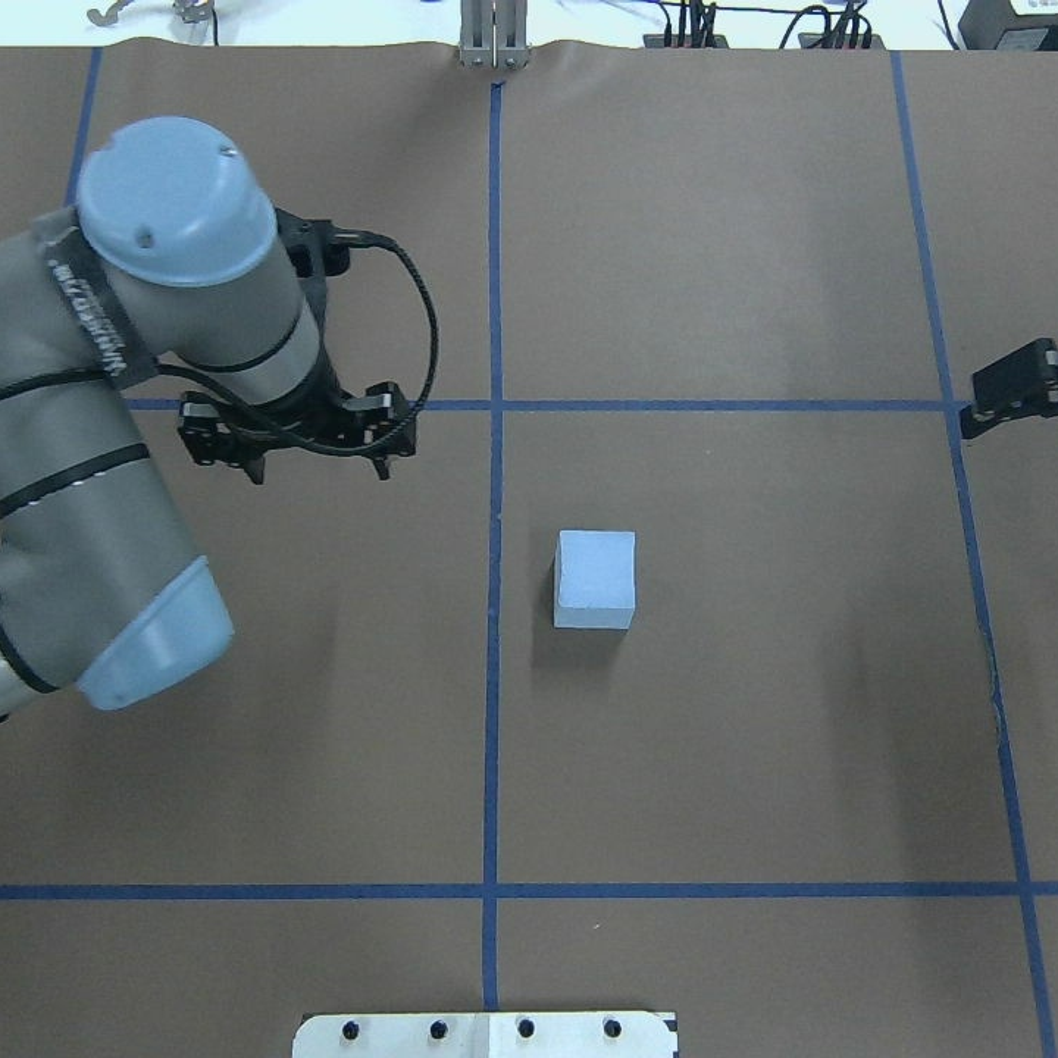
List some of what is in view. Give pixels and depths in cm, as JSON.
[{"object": "white pedestal column", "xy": [315, 1033], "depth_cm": 70.9}, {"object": "aluminium frame post", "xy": [492, 34], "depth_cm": 99.1}]
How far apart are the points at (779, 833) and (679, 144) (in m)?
0.65
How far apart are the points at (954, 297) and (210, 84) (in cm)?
74.7
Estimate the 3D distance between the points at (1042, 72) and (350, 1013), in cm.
107.3
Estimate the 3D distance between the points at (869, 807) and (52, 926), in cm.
61.1
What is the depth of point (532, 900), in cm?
75.5
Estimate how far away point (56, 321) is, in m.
0.46
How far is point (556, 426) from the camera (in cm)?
89.2
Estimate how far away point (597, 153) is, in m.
0.99
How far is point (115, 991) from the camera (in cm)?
73.1
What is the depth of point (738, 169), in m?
0.99
